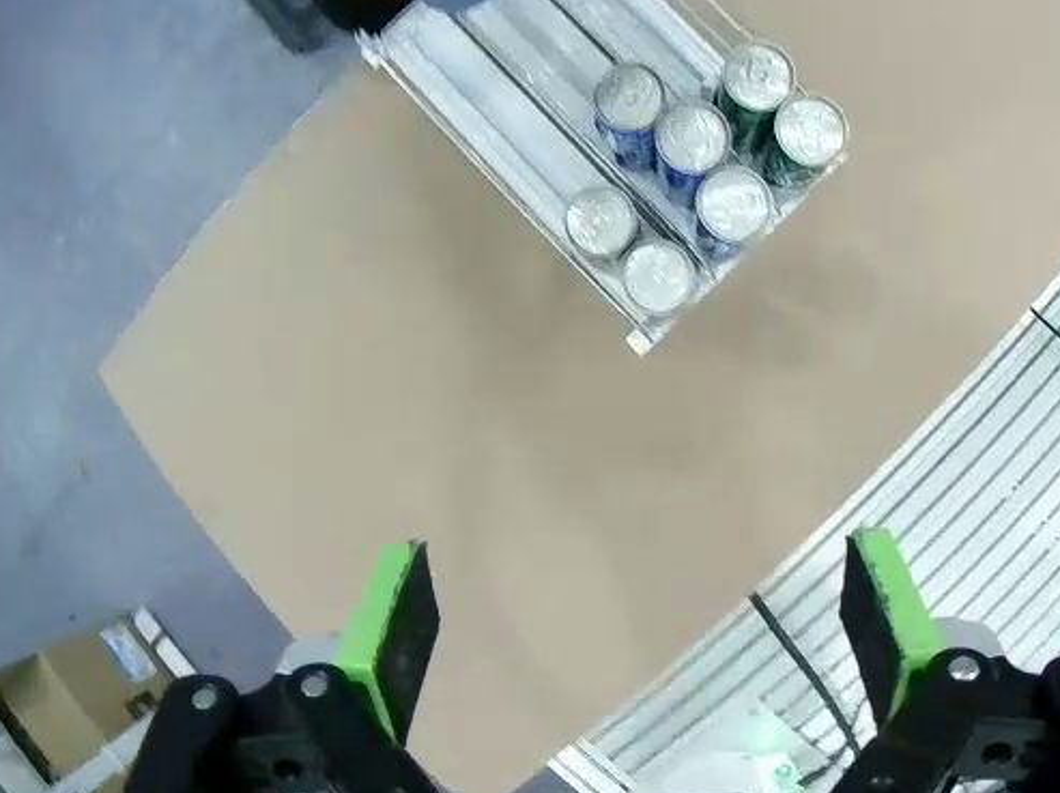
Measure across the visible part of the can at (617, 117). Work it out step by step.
True size ~ 4.5 cm
Edges: (594, 117), (659, 117)
Size in pixels = 659 - 594 = 65 px
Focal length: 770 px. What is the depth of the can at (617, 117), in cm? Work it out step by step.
Distance = focal length * true size / size in pixels = 770 * 4.5 / 65 = 53.3 cm
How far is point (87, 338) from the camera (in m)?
1.567
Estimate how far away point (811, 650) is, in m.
0.768
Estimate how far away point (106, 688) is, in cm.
128.5
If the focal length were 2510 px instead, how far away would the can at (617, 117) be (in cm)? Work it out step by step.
Distance = focal length * true size / size in pixels = 2510 * 4.5 / 65 = 173.8 cm
